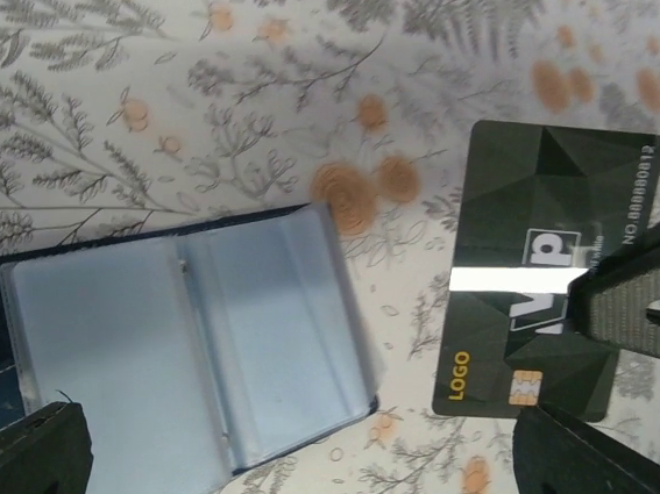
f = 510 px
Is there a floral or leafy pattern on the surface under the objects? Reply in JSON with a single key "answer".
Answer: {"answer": "yes"}
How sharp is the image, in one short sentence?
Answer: The image is somewhat soft and grainy, though the main objects are still easy to make out.
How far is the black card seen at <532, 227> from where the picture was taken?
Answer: 5.6 in
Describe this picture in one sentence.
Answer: A dark VIP card and an open folder-like item with clear plastic sleeves lie on a white cloth printed with grey plants and orange spots, with black gripper parts at the edges.
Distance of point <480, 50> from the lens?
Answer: 13.4 in
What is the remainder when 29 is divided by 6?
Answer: The remainder is 5
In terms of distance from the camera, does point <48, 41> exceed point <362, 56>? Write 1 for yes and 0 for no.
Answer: 0
